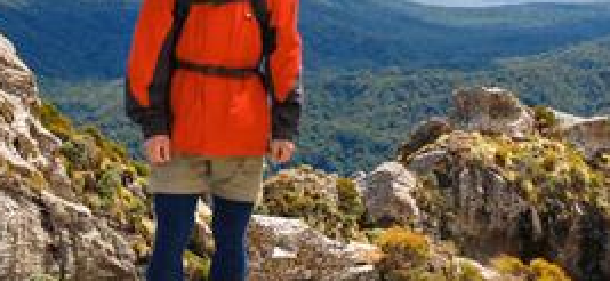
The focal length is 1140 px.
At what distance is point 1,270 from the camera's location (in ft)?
69.3

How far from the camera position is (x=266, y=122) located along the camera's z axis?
8.99 metres

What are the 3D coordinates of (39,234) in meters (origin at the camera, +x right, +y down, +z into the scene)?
(-5.15, 1.82, 22.07)

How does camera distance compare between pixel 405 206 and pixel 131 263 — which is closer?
pixel 131 263

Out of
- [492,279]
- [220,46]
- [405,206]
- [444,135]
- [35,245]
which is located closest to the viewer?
[220,46]

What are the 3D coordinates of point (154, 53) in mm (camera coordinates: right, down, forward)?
(-1141, -656, 8574)

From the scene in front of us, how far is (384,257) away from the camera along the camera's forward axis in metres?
22.7

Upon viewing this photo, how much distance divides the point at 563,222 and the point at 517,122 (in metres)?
7.68

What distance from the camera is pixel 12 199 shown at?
72.2 feet

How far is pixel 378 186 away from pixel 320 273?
1069 cm

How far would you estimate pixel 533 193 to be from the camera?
34.6m

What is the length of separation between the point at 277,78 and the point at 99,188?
1822cm

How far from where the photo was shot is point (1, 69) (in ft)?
88.5

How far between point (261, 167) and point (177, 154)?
0.69 meters

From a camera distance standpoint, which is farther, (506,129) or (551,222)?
(506,129)

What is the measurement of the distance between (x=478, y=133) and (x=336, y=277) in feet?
57.2

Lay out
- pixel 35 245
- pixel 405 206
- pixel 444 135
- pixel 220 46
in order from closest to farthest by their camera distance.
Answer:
pixel 220 46 → pixel 35 245 → pixel 405 206 → pixel 444 135

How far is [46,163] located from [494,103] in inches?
842

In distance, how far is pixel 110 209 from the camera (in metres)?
26.0

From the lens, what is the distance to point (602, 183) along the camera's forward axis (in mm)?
36700

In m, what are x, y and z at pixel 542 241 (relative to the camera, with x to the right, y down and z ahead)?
(7.04, 2.97, 34.64)

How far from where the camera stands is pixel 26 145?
24.6 m

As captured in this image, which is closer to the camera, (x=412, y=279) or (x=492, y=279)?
(x=412, y=279)
